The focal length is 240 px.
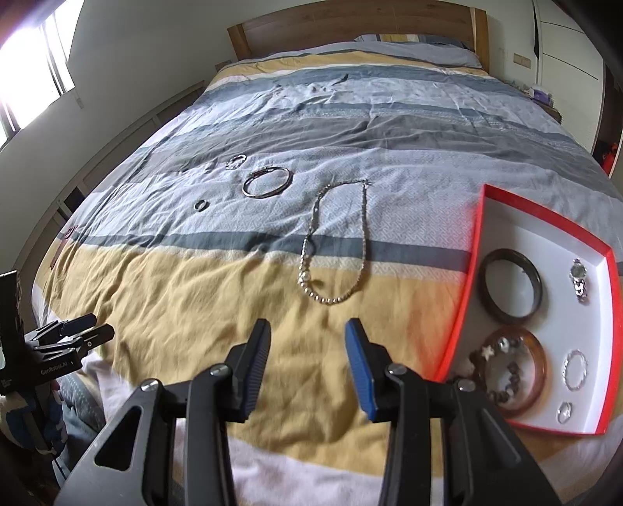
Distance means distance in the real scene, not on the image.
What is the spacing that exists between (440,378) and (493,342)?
0.06 m

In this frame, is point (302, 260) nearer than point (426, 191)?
Yes

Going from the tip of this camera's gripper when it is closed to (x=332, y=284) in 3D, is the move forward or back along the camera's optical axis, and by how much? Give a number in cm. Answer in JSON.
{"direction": "forward", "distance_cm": 7.3}

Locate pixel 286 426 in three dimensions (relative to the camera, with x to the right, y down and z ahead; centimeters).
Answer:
(-1.6, 11.8, 14.2)

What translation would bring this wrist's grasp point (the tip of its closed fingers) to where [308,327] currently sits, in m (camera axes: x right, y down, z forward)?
(-0.001, 0.014, 0.053)

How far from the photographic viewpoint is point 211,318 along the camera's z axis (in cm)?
20.0

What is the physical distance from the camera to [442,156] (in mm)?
280

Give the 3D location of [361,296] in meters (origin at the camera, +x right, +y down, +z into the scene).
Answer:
(0.044, 0.028, 0.190)

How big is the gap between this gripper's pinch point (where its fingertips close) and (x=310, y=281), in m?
0.08

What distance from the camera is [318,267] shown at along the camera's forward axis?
214 mm

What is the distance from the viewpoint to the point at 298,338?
0.582ft

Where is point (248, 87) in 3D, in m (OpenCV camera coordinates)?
(-0.288, -0.839, 0.900)

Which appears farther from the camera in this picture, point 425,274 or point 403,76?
point 403,76

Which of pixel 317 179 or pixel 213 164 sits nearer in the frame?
pixel 317 179

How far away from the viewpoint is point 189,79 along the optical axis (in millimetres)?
1421

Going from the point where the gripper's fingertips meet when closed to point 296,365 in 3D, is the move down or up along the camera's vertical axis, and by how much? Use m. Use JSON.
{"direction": "down", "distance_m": 0.040}

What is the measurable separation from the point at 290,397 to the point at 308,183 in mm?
247

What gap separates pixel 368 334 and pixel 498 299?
0.406 feet

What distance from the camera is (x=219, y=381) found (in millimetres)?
71

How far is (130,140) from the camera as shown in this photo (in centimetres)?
112.6

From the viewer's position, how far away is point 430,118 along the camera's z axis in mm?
367

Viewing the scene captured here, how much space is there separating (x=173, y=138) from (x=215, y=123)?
17.8 centimetres

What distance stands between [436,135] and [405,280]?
29.7 centimetres

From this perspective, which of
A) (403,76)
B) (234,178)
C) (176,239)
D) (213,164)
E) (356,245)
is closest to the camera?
(356,245)

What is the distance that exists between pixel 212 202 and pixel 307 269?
19.3 centimetres

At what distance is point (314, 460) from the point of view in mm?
126

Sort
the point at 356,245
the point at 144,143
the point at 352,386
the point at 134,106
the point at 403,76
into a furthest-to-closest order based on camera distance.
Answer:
the point at 134,106 → the point at 144,143 → the point at 403,76 → the point at 356,245 → the point at 352,386
